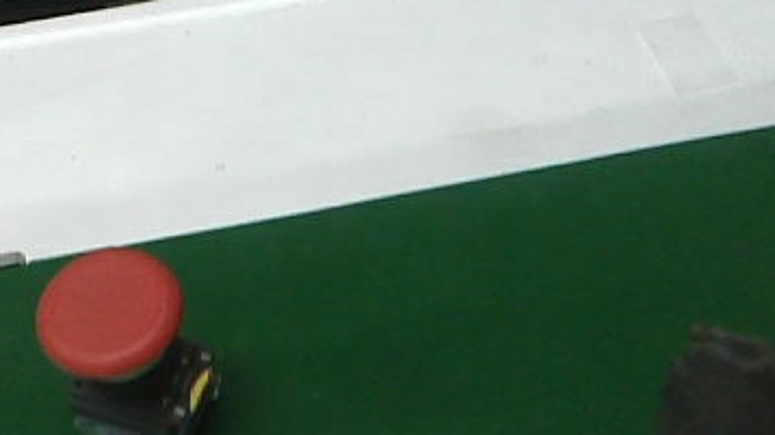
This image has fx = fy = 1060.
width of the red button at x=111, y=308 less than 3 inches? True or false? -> True.
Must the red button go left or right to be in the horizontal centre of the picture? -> right
